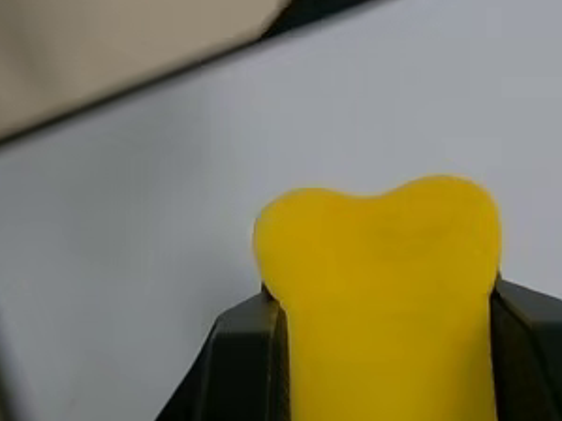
Input: How far is pixel (495, 228) from where the picture was taken?
Output: About 0.103 metres
Input: Can you tell if pixel (354, 245) is more than 0.05 metres away from the camera?
Output: Yes
Input: Tell me if pixel (410, 420) is beyond 0.04 metres from the camera.
Output: Yes
Input: Not the pixel distance, the real one: how far is pixel (354, 245) from pixel (495, 228)?
Output: About 0.020 metres
Input: From where this photo was taken, how far away is pixel (374, 235)?
Output: About 0.104 metres
Input: What's the range from the camera to pixel (277, 247)?
Output: About 0.104 metres
